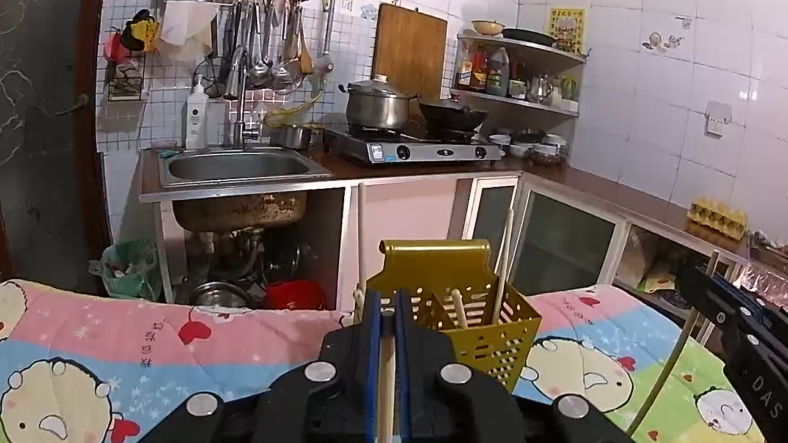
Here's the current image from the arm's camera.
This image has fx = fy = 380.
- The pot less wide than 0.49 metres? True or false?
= true
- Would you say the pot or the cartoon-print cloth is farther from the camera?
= pot
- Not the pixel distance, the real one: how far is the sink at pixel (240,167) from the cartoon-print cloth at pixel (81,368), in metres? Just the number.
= 0.936
